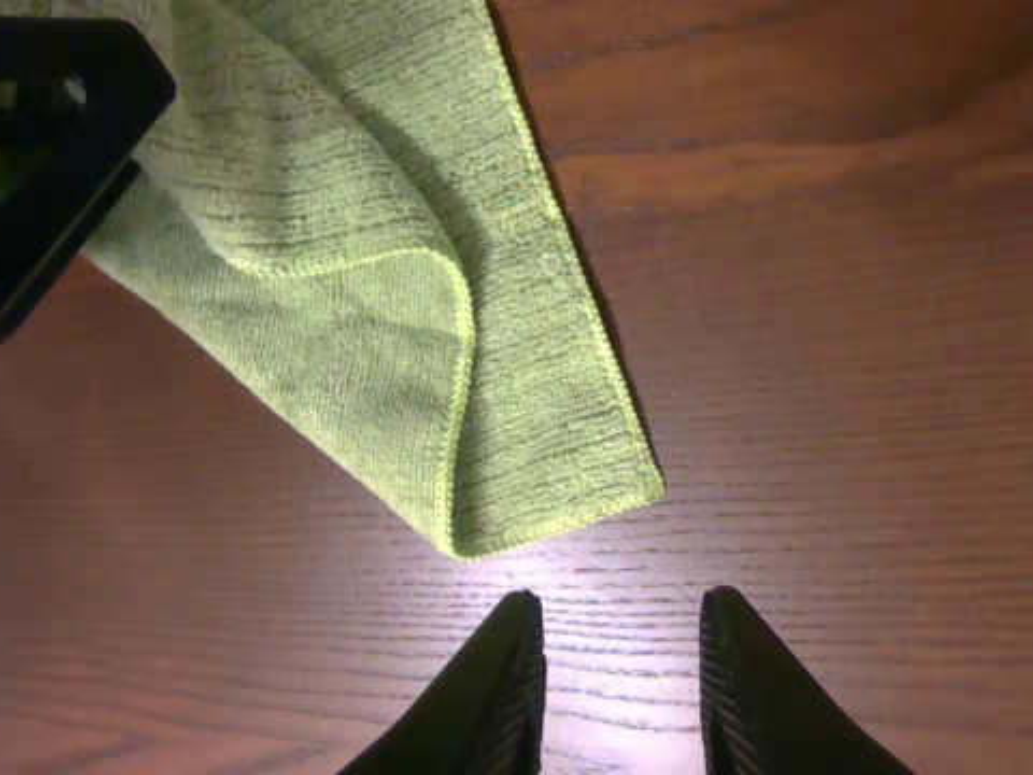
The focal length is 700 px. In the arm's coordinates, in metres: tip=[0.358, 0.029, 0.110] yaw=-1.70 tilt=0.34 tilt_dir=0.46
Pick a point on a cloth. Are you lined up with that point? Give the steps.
Cloth: at (334, 229)
Going straight down, the gripper lands at: (692, 443)
Offset right in the image ≈ -0.111 m
Offset up in the image ≈ 0.063 m
Image right, in the arm's axes = (cos(yaw), sin(yaw)) = (cos(-1.70), sin(-1.70)) = (-0.129, -0.992)
Image up, in the arm's axes = (-sin(yaw), cos(yaw)) = (0.992, -0.129)
Move = offset right × image right + offset up × image up = -0.111 × (-0.129, -0.992) + 0.063 × (0.992, -0.129) = (0.077, 0.102) m
Target = tip + move = (0.358, 0.029) + (0.077, 0.102) = (0.435, 0.131) m
Distance to move = √(0.077² + 0.102²) = 0.128 m
Lined up (within 0.02 m)? 0.128 ≥ 0.02, so no
